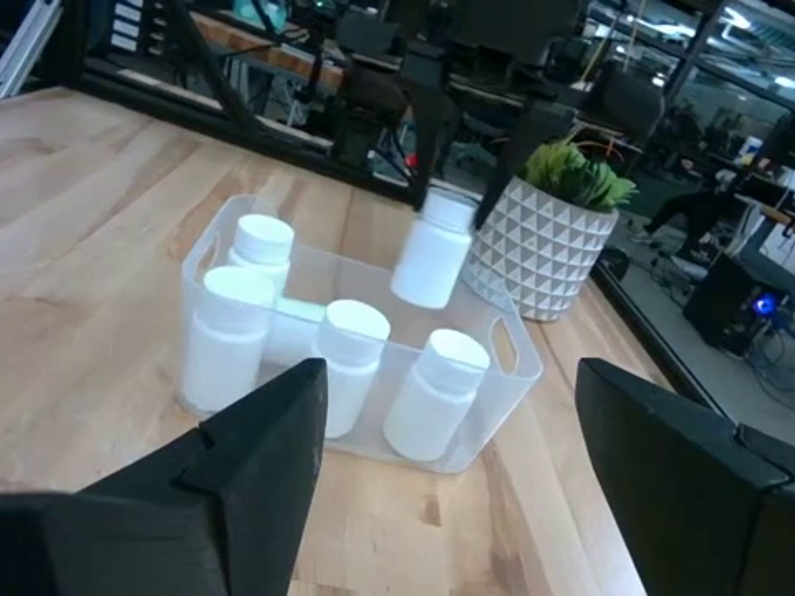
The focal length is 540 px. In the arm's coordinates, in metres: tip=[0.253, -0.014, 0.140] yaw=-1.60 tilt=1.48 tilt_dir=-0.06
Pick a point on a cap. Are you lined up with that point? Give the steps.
Cap: at (264, 237)
Spot straight below the gripper: below the image
Offset right in the image ≈ -0.082 m
Offset up in the image ≈ 0.224 m
Image right, in the arm's axes = (cos(yaw), sin(yaw)) = (cos(-1.60), sin(-1.60)) = (-0.029, -1.000)
Image up, in the arm's axes = (-sin(yaw), cos(yaw)) = (1.000, -0.029)
Move = offset right · image right + offset up · image up = -0.082 · (-0.029, -1.000) + 0.224 · (1.000, -0.029) = (0.226, 0.076) m
Goal = tip + move = (0.253, -0.014) + (0.226, 0.076) = (0.479, 0.062) m
Length of the move = √(0.226² + 0.076²) = 0.238 m
Lined up (within 0.02 m)? 0.238 ≥ 0.02, so no
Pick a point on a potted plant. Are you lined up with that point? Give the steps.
Potted plant: at (547, 229)
Spot straight below the gripper: below the image
Offset right in the image ≈ 0.141 m
Offset up in the image ≈ 0.393 m
Image right, in the arm's axes = (cos(yaw), sin(yaw)) = (cos(-1.60), sin(-1.60)) = (-0.029, -1.000)
Image up, in the arm's axes = (-sin(yaw), cos(yaw)) = (1.000, -0.029)
Move = offset right · image right + offset up · image up = 0.141 · (-0.029, -1.000) + 0.393 · (1.000, -0.029) = (0.389, -0.152) m
Goal = tip + move = (0.253, -0.014) + (0.389, -0.152) = (0.642, -0.166) m
Length of the move = √(0.389² + (-0.152)²) = 0.418 m
Lined up (within 0.02 m)? 0.418 ≥ 0.02, so no
